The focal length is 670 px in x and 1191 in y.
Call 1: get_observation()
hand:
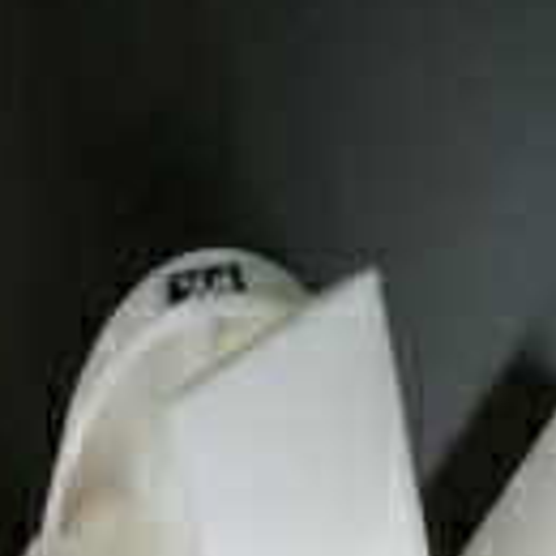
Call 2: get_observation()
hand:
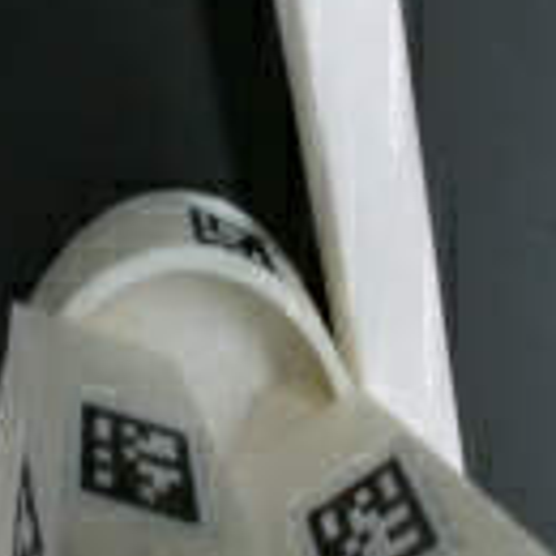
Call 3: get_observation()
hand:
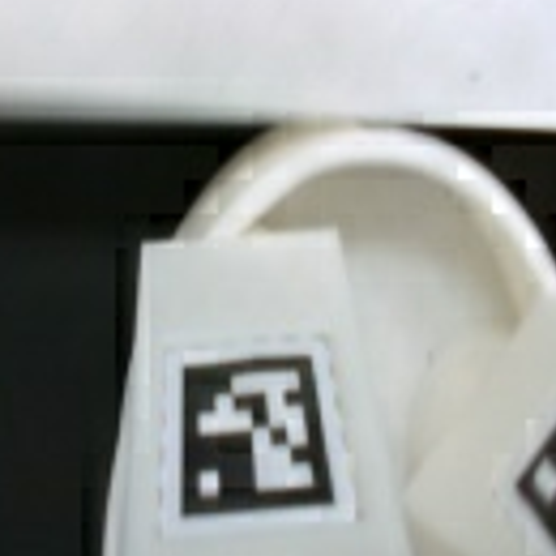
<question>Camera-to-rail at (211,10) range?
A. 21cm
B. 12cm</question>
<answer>B</answer>
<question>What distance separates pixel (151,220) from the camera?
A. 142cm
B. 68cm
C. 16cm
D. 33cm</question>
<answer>C</answer>
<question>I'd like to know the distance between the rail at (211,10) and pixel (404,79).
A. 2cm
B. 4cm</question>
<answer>B</answer>
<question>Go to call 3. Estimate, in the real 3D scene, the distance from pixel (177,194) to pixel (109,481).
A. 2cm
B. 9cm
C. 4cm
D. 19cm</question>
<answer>C</answer>
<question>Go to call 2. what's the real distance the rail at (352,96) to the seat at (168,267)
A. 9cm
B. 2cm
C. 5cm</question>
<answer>C</answer>
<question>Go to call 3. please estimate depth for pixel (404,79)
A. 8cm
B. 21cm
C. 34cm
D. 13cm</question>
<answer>D</answer>
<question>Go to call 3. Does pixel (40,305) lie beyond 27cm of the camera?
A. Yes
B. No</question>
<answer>B</answer>
